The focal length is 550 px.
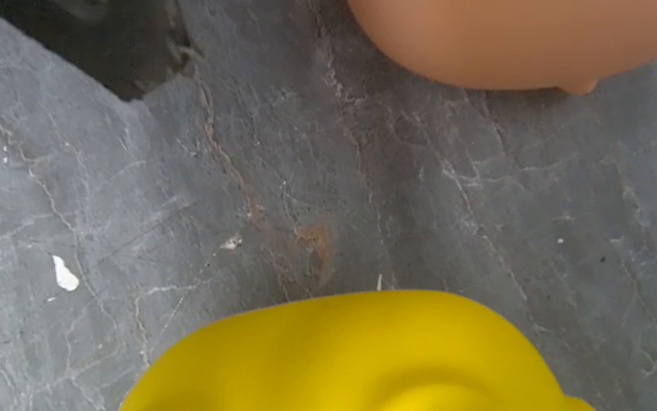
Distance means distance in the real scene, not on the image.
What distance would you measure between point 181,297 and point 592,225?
0.504ft

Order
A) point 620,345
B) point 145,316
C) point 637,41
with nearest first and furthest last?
1. point 637,41
2. point 145,316
3. point 620,345

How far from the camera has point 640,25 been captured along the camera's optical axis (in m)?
0.139

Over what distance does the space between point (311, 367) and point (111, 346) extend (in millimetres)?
100

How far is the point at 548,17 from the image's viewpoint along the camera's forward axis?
0.443 ft

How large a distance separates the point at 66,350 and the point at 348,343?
0.364 ft

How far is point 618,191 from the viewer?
0.716 ft

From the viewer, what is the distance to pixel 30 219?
172 millimetres

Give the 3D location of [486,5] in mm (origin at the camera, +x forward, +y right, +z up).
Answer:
(134, 35, 41)

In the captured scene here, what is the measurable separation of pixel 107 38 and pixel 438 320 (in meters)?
0.076

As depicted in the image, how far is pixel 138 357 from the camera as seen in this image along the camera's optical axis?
0.173 metres

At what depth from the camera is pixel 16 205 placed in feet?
0.564

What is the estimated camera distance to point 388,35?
15.9 cm

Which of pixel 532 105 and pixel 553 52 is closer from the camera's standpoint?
pixel 553 52

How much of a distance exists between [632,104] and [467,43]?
4.51 inches

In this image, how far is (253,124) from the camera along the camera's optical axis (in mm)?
192

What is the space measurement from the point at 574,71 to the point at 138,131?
0.132 m

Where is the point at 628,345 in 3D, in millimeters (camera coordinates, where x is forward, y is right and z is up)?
(210, 113, -51)

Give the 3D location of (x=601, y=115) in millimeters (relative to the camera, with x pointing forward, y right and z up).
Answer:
(221, 104, 30)

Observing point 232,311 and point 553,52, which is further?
point 232,311

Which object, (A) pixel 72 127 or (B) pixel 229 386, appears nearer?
(B) pixel 229 386

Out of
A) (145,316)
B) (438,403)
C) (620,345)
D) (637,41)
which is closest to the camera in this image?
(438,403)

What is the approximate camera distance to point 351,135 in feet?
0.653
